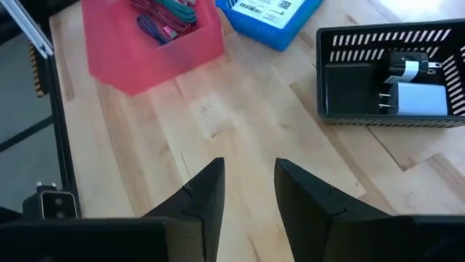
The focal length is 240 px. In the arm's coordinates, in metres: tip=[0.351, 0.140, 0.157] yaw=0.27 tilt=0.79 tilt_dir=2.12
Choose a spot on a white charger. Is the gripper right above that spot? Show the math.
White charger: pixel (421, 98)
Where the gripper would land: (283, 202)
Offset right in the image ≈ 0.149 m
Offset up in the image ≈ 0.097 m
Image right, in the arm's axes = (cos(yaw), sin(yaw)) = (cos(0.27), sin(0.27)) = (0.964, 0.267)
Image up, in the arm's axes = (-sin(yaw), cos(yaw)) = (-0.267, 0.964)
Move = offset right * image right + offset up * image up = 0.149 * (0.964, 0.267) + 0.097 * (-0.267, 0.964) = (0.118, 0.133) m
New position = tip + move = (0.351, 0.140) + (0.118, 0.133) = (0.469, 0.273) m
Distance to move = sqrt(0.118^2 + 0.133^2) = 0.178 m
Lined up (within 0.02 m)? 0.178 >= 0.02, so no
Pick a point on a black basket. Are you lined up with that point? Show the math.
Black basket: pixel (393, 40)
Where the gripper would land: (283, 202)
Offset right in the image ≈ 0.138 m
Offset up in the image ≈ 0.167 m
Image right, in the arm's axes = (cos(yaw), sin(yaw)) = (cos(0.27), sin(0.27)) = (0.964, 0.267)
Image up, in the arm's axes = (-sin(yaw), cos(yaw)) = (-0.267, 0.964)
Move = offset right * image right + offset up * image up = 0.138 * (0.964, 0.267) + 0.167 * (-0.267, 0.964) = (0.088, 0.198) m
New position = tip + move = (0.351, 0.140) + (0.088, 0.198) = (0.439, 0.338) m
Distance to move = sqrt(0.088^2 + 0.198^2) = 0.217 m
Lined up (within 0.02 m)? 0.217 >= 0.02, so no
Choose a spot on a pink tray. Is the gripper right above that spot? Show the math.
Pink tray: pixel (124, 50)
Where the gripper would land: (283, 202)
Offset right in the image ≈ -0.245 m
Offset up in the image ≈ 0.254 m
Image right, in the arm's axes = (cos(yaw), sin(yaw)) = (cos(0.27), sin(0.27)) = (0.964, 0.267)
Image up, in the arm's axes = (-sin(yaw), cos(yaw)) = (-0.267, 0.964)
Move = offset right * image right + offset up * image up = -0.245 * (0.964, 0.267) + 0.254 * (-0.267, 0.964) = (-0.304, 0.179) m
New position = tip + move = (0.351, 0.140) + (-0.304, 0.179) = (0.047, 0.319) m
Distance to move = sqrt((-0.304)^2 + 0.179^2) = 0.353 m
Lined up (within 0.02 m)? 0.353 >= 0.02, so no
